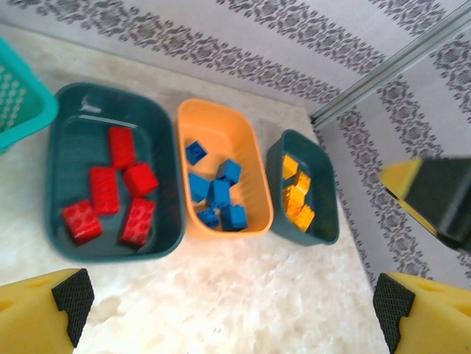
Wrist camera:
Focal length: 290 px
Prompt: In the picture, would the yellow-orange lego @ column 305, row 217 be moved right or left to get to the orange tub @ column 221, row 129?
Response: Left.

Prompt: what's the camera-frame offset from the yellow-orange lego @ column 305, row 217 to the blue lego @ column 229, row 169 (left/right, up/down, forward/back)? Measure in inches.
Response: Left by 6.2 inches, up by 3.8 inches and back by 3.2 inches.

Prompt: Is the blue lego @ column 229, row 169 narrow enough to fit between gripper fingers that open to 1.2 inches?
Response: No.

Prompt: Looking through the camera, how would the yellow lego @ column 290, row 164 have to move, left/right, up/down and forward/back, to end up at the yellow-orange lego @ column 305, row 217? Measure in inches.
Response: Right by 1.0 inches, down by 4.5 inches and back by 1.3 inches.

